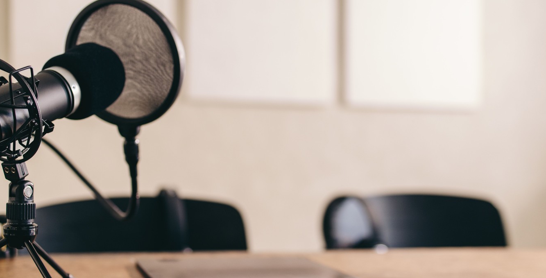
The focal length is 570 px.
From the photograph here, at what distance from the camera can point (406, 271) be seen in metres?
0.98

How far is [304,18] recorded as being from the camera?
2594mm

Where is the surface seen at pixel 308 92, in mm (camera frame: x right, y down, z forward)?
(158, -210, 2605)

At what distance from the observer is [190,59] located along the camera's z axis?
2.45 metres

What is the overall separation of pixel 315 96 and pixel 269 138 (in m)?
0.28

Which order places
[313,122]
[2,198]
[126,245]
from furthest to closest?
1. [313,122]
2. [2,198]
3. [126,245]

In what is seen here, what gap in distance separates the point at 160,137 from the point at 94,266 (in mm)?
1544

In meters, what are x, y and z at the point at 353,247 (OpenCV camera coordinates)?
(0.22, 0.30, 1.60)

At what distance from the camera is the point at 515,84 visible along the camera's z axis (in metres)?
2.95

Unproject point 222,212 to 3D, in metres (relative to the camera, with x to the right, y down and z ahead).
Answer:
(-0.14, 0.20, 1.54)

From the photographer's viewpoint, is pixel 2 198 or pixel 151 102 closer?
pixel 151 102

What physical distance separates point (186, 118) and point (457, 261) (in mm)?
1562

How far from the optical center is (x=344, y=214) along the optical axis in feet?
5.38

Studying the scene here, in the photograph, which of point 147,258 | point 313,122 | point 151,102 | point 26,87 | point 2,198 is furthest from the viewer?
point 313,122

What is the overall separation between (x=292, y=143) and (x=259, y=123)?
0.18 meters

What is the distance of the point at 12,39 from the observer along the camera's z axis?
7.37ft

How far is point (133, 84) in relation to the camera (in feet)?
2.41

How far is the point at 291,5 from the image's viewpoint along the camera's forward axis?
2577 mm

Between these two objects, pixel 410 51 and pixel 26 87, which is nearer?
pixel 26 87

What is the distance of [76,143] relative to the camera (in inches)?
92.9

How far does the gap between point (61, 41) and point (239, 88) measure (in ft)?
2.52

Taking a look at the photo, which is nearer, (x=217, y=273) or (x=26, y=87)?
(x=26, y=87)

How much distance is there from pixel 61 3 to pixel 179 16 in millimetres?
492
